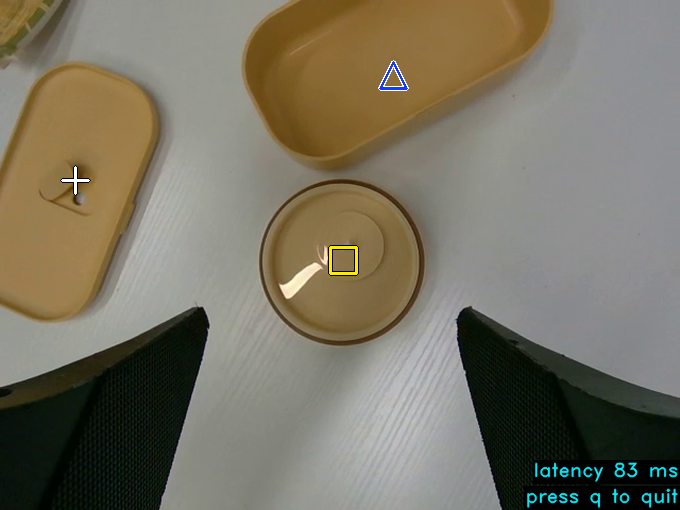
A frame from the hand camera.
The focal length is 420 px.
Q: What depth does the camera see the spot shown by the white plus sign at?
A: 295 mm.
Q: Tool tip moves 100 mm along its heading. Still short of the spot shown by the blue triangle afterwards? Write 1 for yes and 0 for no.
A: 1
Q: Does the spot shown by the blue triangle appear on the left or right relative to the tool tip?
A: Right.
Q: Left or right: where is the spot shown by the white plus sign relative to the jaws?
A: Left.
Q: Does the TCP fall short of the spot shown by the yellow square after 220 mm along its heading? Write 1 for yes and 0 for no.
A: 0
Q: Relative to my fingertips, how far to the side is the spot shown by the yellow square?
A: Right 6 mm.
